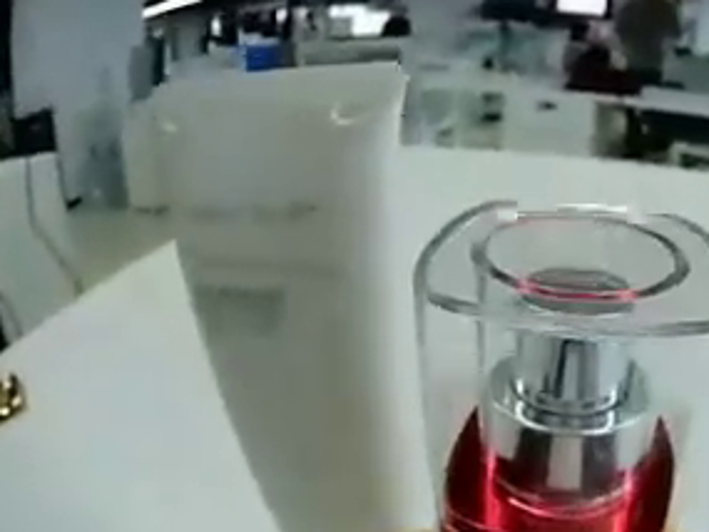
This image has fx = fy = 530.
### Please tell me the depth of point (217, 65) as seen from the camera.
2.866m

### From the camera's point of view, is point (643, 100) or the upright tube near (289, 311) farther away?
Point (643, 100)

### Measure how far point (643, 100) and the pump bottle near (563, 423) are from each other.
2.216m

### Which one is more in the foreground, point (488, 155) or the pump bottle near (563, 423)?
The pump bottle near (563, 423)

